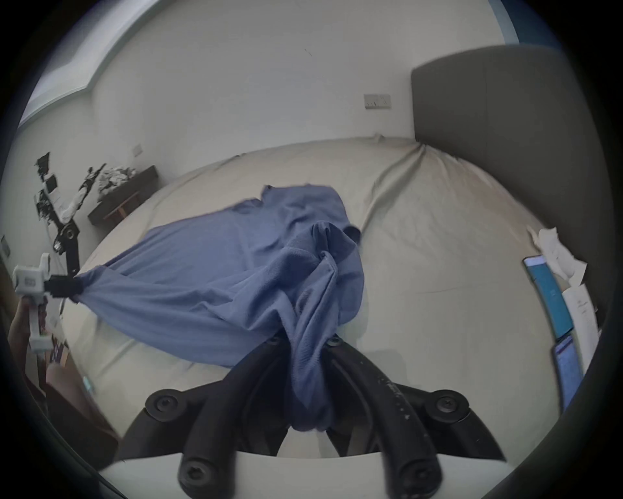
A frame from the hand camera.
the point at column 185, row 134 camera range:
108.3 centimeters
sensor-to-point at column 262, row 185 distance:
55.4 centimeters
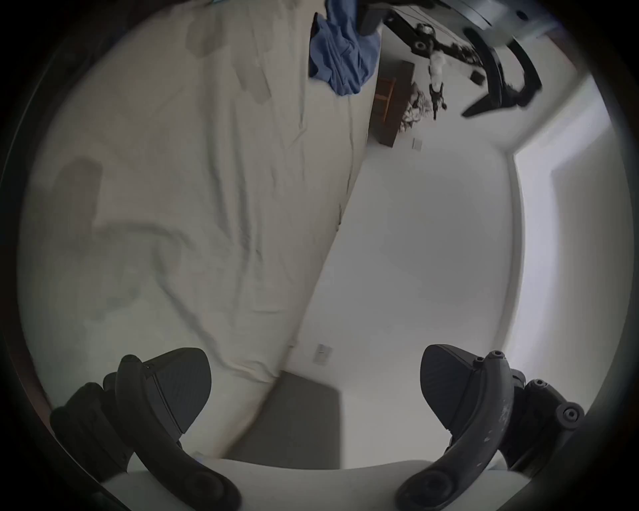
the point at column 369, row 308 camera range:
139.5 centimeters
sensor-to-point at column 356, row 243 distance:
148.6 centimeters
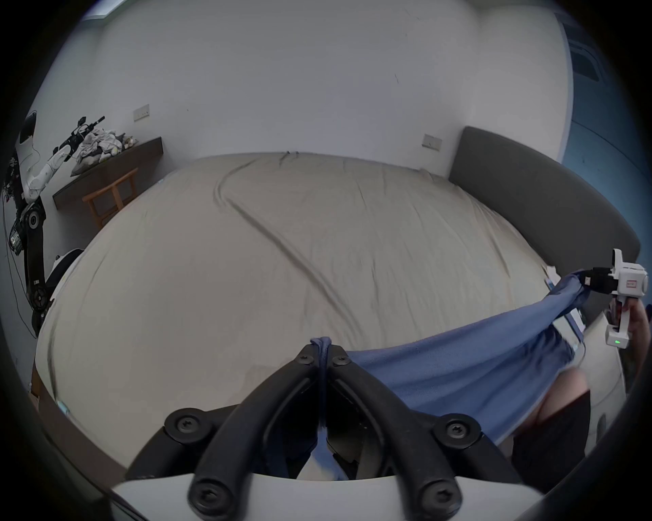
the point at column 462, row 211 camera range:
76.4 centimeters
sensor-to-point at column 421, row 257 distance:
44.9 centimeters
